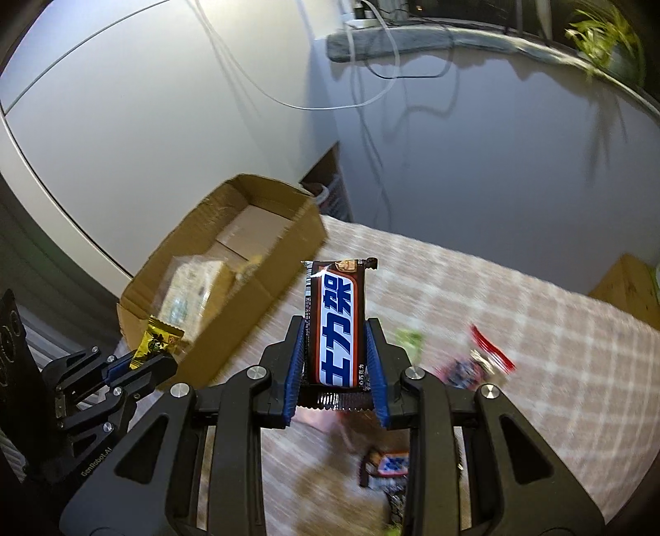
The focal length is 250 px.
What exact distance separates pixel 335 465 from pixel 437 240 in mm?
778

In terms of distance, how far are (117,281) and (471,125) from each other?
742 mm

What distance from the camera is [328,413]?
18.6cm

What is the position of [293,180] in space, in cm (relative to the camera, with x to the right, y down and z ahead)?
(-9.2, -19.5, 59.4)

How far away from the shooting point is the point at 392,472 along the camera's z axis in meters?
0.132

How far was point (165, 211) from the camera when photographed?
33.9 centimetres

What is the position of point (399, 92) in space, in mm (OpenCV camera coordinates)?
(157, -392, 487)

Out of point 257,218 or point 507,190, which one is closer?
point 257,218

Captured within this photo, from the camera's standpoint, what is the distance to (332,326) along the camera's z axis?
0.108 metres

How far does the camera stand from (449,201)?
66.0 cm

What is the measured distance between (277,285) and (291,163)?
0.402 m

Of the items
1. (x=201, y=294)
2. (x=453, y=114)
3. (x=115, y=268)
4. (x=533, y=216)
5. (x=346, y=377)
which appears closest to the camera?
(x=346, y=377)

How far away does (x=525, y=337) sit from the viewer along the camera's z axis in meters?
0.176

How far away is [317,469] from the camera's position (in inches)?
6.20

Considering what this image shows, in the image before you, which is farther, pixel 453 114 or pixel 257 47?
pixel 453 114

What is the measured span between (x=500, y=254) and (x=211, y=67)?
893 mm

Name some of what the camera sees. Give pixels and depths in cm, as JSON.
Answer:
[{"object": "box", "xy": [256, 305], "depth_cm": 23.8}, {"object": "gold packet", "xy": [159, 339], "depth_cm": 13.4}]

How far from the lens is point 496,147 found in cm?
45.5
